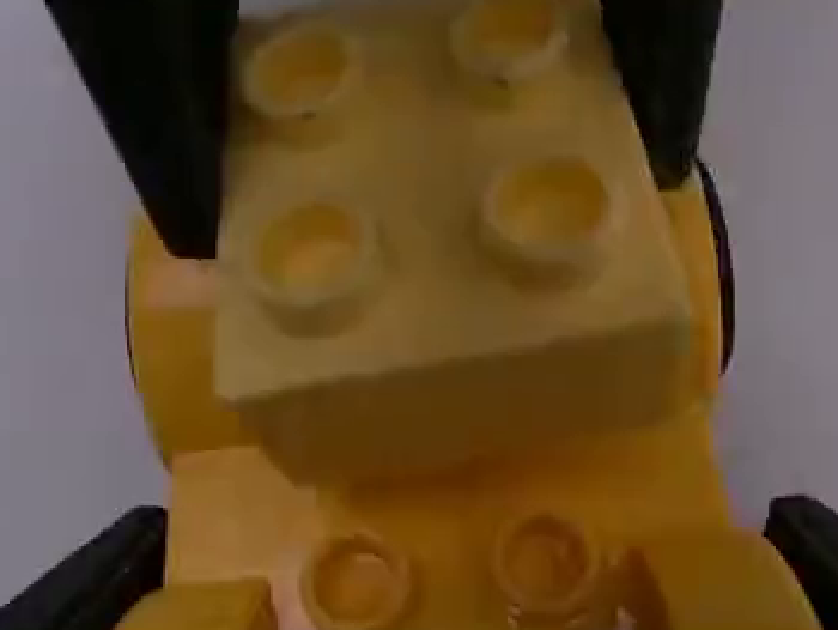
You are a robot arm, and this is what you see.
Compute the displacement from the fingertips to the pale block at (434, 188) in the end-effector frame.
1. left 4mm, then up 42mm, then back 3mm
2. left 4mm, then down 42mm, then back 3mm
1.
